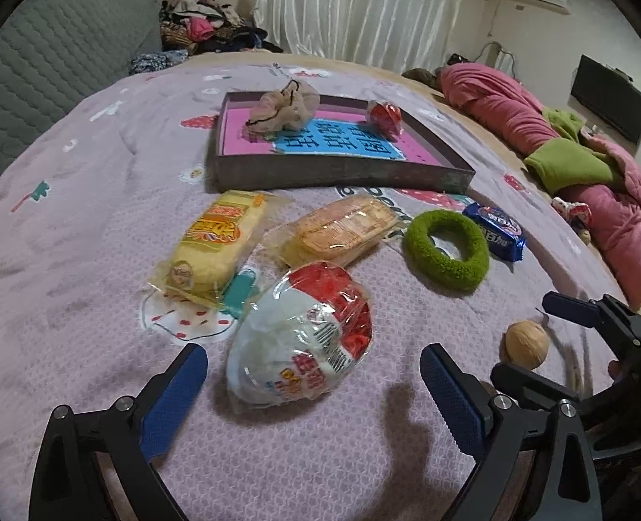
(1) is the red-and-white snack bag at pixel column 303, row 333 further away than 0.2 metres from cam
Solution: no
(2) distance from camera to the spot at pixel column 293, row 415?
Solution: approx. 0.103 metres
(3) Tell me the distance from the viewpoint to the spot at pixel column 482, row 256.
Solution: approx. 0.174 metres
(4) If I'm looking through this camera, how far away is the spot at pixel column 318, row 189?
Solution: approx. 0.243 metres
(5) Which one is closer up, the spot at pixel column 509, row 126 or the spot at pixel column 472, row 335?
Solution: the spot at pixel column 472, row 335
